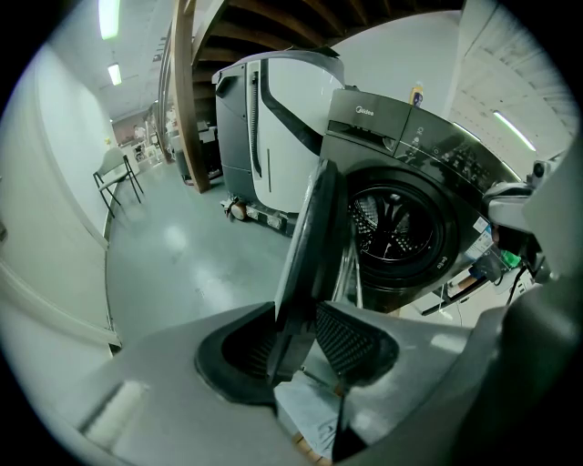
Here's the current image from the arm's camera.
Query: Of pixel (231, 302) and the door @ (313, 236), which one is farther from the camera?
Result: pixel (231, 302)
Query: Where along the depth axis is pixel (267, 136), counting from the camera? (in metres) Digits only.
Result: 0.556
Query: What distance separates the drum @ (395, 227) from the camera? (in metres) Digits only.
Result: 0.727
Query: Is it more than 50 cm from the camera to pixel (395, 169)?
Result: No.
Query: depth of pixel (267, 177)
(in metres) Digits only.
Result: 0.707
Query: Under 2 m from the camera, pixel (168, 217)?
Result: Yes.
